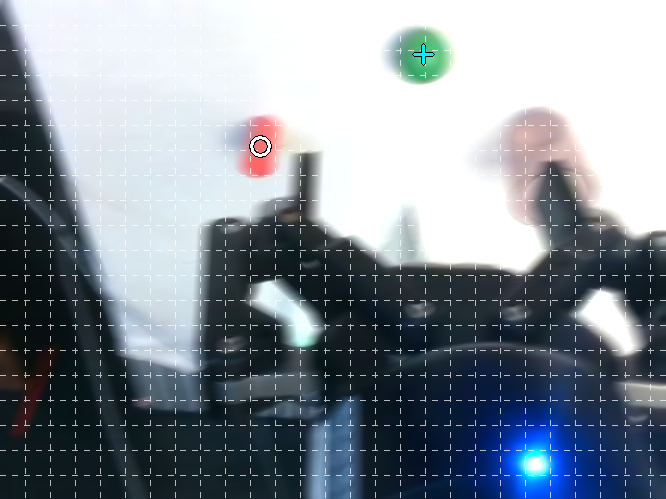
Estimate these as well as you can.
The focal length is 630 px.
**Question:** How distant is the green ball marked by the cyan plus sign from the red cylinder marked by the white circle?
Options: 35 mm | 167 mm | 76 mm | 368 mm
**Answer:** 167 mm

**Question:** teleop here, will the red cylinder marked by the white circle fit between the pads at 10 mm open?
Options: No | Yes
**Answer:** No

